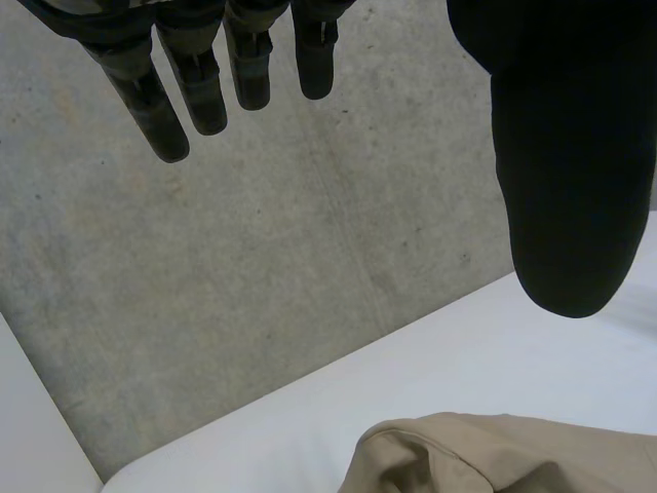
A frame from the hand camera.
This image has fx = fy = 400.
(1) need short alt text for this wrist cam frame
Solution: Black robot hand above tan fabric on a white surface
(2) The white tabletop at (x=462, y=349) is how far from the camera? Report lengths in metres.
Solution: 0.649 meters
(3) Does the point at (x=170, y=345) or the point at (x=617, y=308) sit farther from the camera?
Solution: the point at (x=170, y=345)
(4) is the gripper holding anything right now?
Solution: No, nothing in its fingers.
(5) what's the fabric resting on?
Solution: It's on a plain white surface that looks like a tabletop.
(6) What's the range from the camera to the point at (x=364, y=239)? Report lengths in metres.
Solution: 0.766 meters
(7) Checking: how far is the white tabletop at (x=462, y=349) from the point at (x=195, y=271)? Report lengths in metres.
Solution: 0.465 meters
